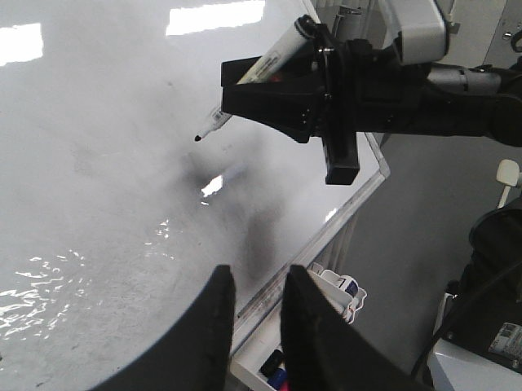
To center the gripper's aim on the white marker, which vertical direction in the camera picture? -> Up, as the camera sees it.
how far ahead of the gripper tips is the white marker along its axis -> Approx. 0.183 meters.
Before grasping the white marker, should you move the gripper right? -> yep
